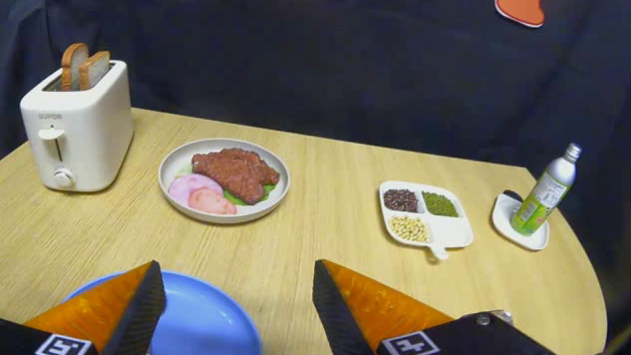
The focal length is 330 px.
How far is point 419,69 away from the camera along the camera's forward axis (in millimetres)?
679

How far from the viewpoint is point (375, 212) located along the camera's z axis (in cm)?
51.7

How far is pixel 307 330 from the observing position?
1.046 ft

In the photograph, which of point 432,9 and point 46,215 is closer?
point 46,215

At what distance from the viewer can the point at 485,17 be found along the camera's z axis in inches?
23.10

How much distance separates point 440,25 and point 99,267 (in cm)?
79.0

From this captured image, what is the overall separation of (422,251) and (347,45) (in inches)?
19.52

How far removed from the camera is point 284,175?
524mm

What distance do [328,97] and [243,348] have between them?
0.619 meters

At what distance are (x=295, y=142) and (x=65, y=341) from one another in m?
0.632

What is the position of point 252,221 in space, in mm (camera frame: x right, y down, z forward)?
(-85, 73, 450)

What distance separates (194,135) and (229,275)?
383 mm

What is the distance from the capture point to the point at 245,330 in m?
0.282

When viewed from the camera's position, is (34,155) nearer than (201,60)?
Yes

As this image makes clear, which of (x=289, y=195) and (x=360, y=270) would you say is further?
(x=289, y=195)

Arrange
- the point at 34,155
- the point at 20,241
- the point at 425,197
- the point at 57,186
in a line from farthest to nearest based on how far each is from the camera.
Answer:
the point at 425,197
the point at 57,186
the point at 34,155
the point at 20,241

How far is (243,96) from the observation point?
29.21 inches

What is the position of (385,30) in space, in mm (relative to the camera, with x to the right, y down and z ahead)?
(167, -349, 627)

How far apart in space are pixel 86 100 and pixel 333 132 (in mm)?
568

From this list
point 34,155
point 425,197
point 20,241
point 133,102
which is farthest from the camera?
point 133,102

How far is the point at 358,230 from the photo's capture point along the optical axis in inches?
18.69

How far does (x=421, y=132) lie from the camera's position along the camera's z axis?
0.778 meters

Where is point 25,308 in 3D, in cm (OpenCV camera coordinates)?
(-29.3, 18.6, 22.1)
